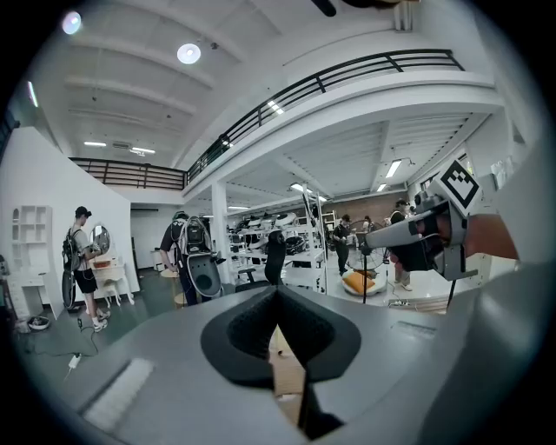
the depth at the surface at (x=267, y=129), in meters?
Answer:
1.74 metres.
is the backpack at (x=189, y=252) further away than 0.9 metres from cam
(yes/no)
Answer:
Yes.
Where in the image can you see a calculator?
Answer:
No calculator in view, so I can't say.
ok so the surface at (x=335, y=161) and the surface at (x=251, y=142), which one is further away from the camera in this shot
Answer:
The surface at (x=335, y=161).
